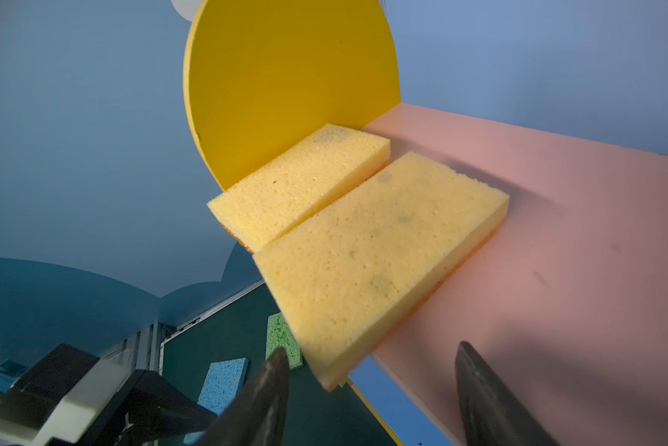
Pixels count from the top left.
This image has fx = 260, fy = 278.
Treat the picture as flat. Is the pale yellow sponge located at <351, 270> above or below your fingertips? In the picture, the pale yellow sponge located at <351, 270> is above the fingertips.
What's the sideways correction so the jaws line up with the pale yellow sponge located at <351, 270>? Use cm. To be in line with the pale yellow sponge located at <351, 270>, the fingertips should slide 0.6 cm left.
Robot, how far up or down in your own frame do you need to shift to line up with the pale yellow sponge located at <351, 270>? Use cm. Aligning the fingers with the pale yellow sponge located at <351, 270>, as seen in the wrist camera, takes a vertical move of 1.3 cm up.
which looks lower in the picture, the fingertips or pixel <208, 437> In the picture, pixel <208, 437> appears lower than the fingertips.
